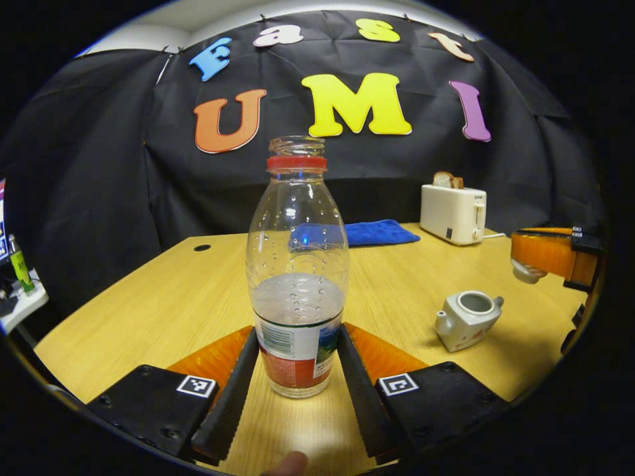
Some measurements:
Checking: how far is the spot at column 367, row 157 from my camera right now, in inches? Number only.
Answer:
24.3
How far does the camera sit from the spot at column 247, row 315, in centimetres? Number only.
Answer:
25.1
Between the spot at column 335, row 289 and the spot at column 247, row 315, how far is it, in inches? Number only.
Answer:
7.8
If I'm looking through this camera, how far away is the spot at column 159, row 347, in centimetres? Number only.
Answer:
16.7
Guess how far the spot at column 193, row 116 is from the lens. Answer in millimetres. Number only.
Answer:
571
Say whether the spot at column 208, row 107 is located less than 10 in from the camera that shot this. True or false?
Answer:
False.
